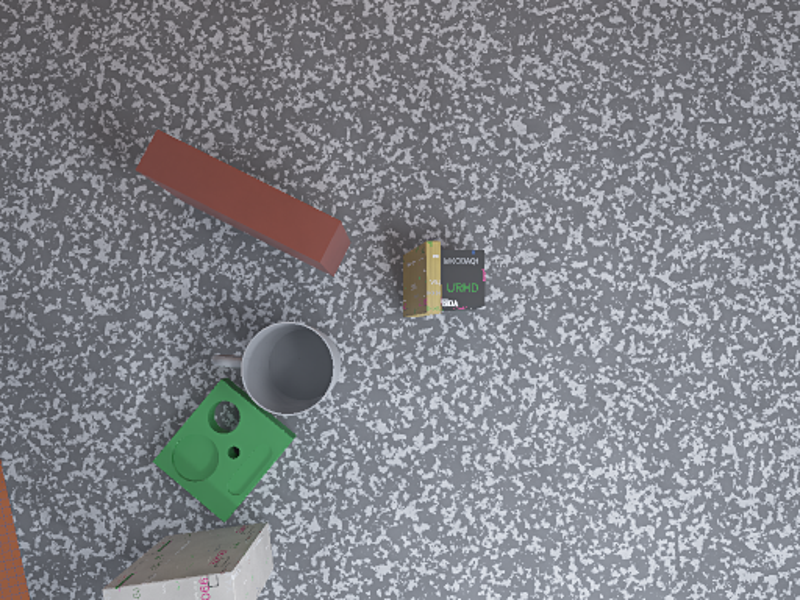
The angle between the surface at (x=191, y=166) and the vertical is 90°.
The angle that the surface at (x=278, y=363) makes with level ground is 1°.
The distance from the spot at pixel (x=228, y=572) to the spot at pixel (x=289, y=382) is 0.226 m.
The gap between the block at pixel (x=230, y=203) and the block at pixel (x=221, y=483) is 0.153 m.
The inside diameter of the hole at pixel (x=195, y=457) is 0.050 m.
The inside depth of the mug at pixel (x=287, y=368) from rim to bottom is 0.115 m.
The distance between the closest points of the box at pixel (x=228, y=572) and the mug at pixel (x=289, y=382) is 0.132 m.
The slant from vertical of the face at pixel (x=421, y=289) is 13°.
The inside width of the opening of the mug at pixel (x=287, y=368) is 0.086 m.
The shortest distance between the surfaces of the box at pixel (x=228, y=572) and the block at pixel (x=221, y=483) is 0.011 m.
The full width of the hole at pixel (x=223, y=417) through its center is 0.035 m.
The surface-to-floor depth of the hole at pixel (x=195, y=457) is 0.006 m.
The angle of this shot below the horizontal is 86°.
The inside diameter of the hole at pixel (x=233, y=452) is 0.013 m.
